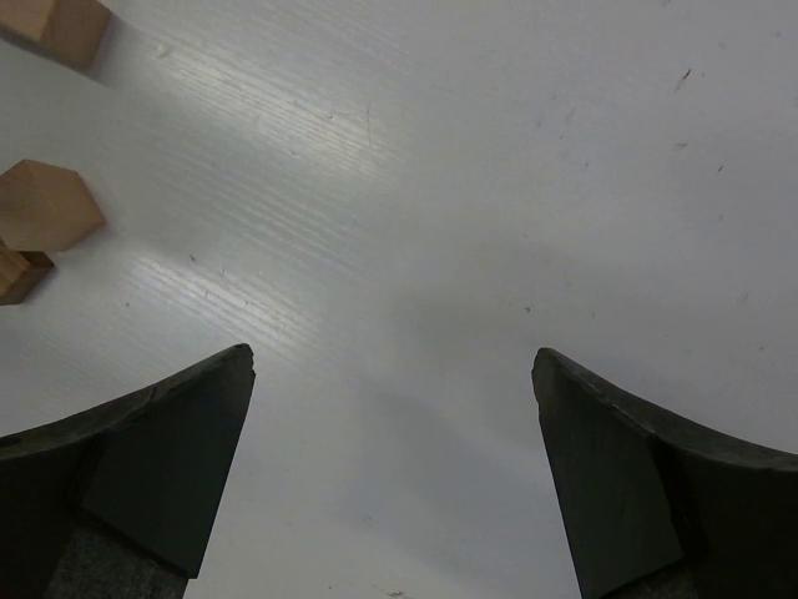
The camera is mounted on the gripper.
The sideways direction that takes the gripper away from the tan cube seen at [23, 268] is right.
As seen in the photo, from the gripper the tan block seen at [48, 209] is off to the left.
